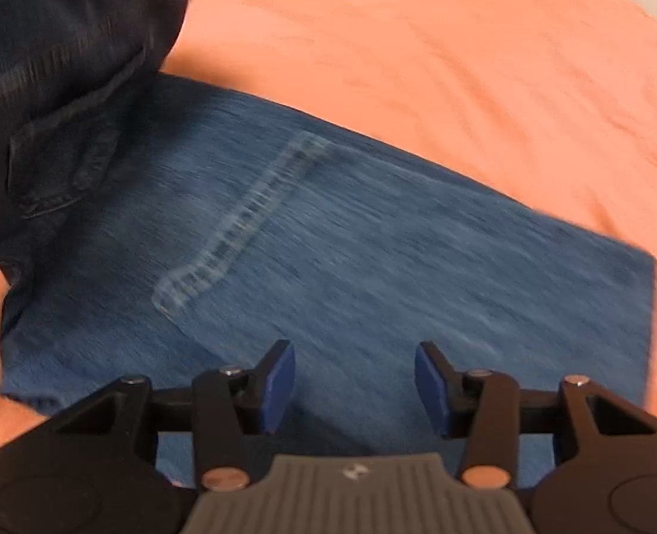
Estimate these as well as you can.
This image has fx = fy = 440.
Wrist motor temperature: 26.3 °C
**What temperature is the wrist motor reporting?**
26.3 °C

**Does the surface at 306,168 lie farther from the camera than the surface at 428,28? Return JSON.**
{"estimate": false}

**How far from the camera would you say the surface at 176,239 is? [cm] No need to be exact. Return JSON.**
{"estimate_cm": 25}

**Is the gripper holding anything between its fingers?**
No, the gripper's fingers are open with nothing gripped between them.

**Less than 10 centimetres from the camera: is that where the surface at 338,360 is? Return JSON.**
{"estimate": false}

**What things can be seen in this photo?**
There is a blue denim garment, a darker piece of clothing at the upper left, an orange cloth underneath, and a black gripper with blue pads.

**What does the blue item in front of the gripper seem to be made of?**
It seems to be made of denim fabric.

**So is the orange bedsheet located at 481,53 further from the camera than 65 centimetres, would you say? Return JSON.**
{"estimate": false}

